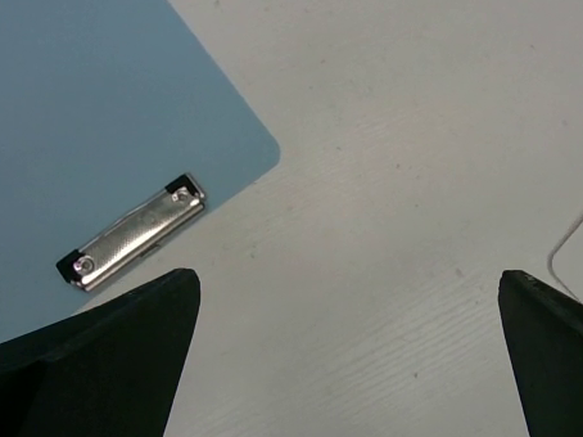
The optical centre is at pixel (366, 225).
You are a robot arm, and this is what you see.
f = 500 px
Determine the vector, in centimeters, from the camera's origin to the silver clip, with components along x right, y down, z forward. (-15.1, 0.9, 32.2)
